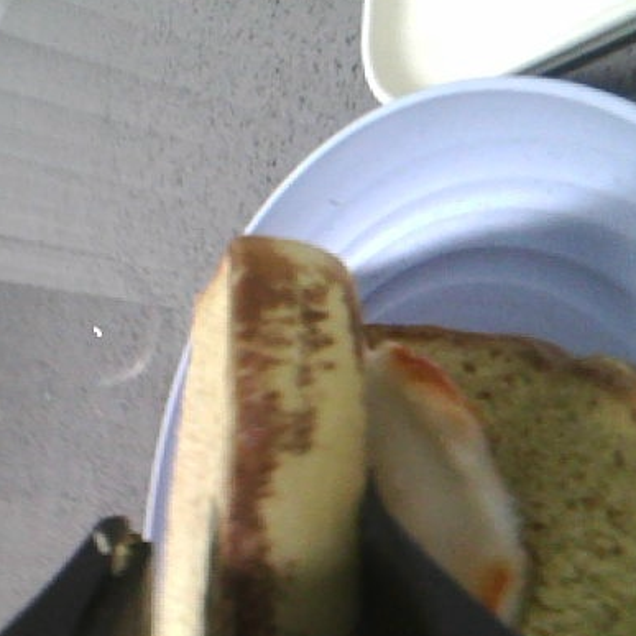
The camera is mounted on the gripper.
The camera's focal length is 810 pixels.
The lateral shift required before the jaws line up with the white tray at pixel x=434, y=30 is 2 in right.
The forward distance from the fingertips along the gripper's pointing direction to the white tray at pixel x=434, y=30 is 6 in.
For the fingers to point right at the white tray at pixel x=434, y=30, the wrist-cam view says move up.
